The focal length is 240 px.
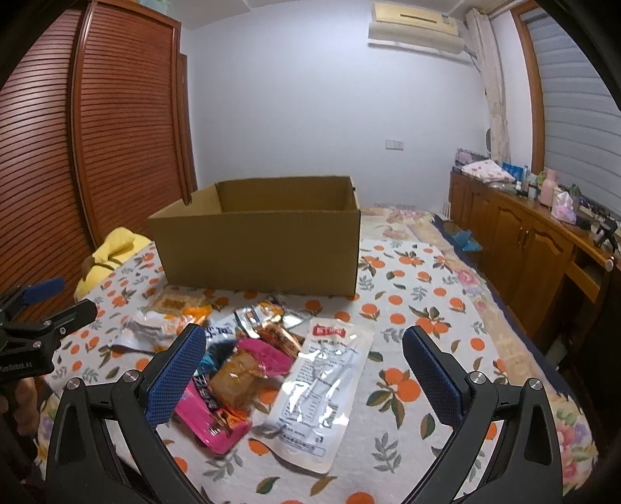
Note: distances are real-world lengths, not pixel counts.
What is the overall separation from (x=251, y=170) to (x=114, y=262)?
1819mm

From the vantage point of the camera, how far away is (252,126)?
1969mm

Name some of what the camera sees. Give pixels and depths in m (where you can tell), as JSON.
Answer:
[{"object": "pink packet", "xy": [217, 418], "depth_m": 0.152}, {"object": "wooden cabinet", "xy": [523, 240]}, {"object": "brown cake", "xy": [236, 378], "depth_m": 0.180}, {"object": "white pouch", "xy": [326, 383], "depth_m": 0.190}]

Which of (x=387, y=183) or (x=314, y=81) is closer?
(x=314, y=81)

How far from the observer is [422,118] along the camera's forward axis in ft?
5.622

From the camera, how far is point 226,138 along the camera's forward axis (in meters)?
2.041

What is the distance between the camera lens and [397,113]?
1743mm

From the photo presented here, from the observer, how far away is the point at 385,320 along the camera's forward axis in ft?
0.908

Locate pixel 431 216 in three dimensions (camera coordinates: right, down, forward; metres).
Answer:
(0.825, -0.262, 1.377)

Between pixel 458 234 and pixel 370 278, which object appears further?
pixel 458 234

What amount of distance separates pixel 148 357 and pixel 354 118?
7.186 feet

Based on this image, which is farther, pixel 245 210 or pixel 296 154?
pixel 296 154

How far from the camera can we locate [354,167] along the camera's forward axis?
6.751 feet

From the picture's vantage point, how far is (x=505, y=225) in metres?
1.133

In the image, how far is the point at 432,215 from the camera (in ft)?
4.600

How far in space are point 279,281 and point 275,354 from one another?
0.129 meters

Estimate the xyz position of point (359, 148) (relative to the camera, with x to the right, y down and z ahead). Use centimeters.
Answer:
(49.8, -97.9, 196.2)

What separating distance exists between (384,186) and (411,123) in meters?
0.671
